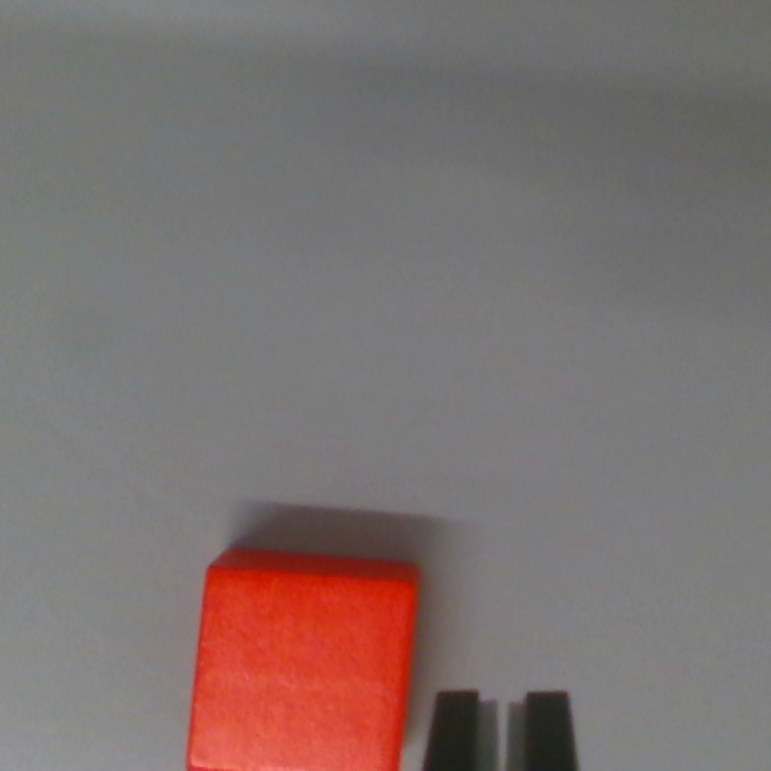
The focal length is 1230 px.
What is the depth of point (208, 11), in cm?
28.0
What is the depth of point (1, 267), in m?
0.278
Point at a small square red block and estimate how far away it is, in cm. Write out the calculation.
Pixel: (307, 634)
Edges: (197, 659), (409, 678)
Apparent size = √((409 - 197)² + (678 - 659)²) = 213 px
Actual size ≈ 4.4 cm
Distance from the camera = focal length × actual size / apparent size = 1230 × 4.4 / 213 = 25.4 cm
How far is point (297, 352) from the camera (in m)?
0.281
